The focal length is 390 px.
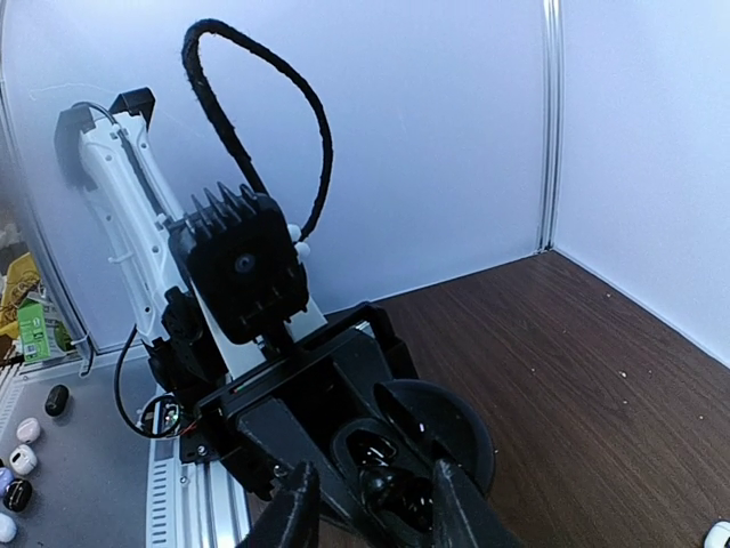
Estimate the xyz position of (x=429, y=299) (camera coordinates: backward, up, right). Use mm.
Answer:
(-687, -50, 105)

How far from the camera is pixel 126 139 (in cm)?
27.3

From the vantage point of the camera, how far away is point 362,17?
1.733 ft

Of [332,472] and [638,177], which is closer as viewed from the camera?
[332,472]

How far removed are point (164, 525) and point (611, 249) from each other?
859 mm

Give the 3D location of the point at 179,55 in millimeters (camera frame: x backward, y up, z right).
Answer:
(-462, 319, -282)

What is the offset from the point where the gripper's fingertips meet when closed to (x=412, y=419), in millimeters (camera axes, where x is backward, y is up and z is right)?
(-12, 13, 10)

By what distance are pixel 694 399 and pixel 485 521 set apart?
565 millimetres

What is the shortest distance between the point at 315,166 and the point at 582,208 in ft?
1.806

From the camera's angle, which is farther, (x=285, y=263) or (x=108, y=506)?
(x=108, y=506)

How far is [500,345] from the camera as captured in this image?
1.849ft

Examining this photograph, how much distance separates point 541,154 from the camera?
764 mm

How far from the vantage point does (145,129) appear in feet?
0.954

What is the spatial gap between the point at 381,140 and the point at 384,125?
28mm

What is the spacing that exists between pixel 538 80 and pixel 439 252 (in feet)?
1.389

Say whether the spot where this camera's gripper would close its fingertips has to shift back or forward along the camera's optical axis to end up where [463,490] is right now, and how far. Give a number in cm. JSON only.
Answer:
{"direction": "back", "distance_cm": 1.9}

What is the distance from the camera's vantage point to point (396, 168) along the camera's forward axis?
66.7cm

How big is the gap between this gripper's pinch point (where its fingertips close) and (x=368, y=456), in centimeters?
1.8

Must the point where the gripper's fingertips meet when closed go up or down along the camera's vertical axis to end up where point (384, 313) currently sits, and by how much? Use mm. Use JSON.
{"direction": "up", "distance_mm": 34}

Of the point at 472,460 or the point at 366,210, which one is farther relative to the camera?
the point at 366,210

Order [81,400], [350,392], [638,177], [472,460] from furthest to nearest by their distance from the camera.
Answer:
1. [638,177]
2. [81,400]
3. [350,392]
4. [472,460]

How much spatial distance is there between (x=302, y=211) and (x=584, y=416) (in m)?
0.531

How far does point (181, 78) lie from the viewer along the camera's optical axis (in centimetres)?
48.0

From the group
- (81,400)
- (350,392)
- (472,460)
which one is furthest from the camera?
(81,400)

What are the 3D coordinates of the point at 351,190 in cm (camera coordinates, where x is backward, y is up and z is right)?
(-65.6, 14.0, -3.2)

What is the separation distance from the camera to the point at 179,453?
1.360 feet

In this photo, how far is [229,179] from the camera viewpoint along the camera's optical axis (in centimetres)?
57.6
